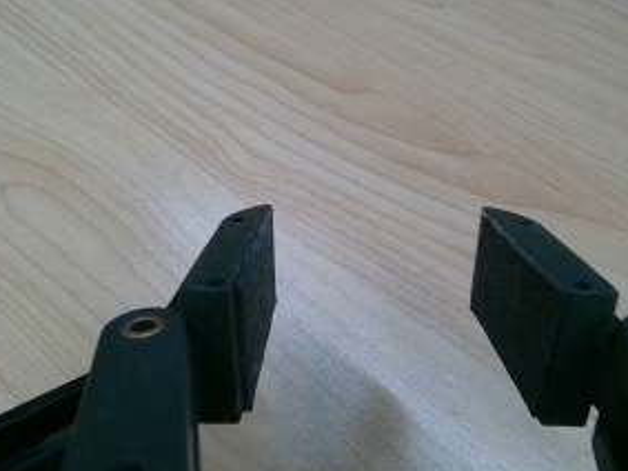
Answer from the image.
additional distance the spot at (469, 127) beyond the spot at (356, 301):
5.7 cm
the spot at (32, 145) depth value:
15.7 cm
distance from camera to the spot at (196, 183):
15.8 cm
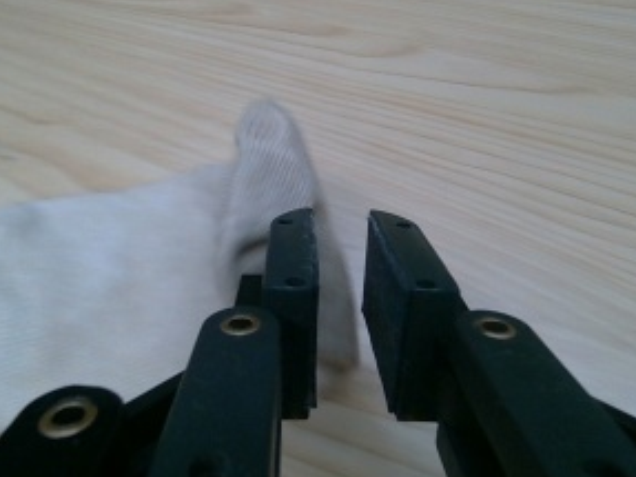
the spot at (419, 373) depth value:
7.5 cm
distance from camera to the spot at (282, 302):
7.2 cm
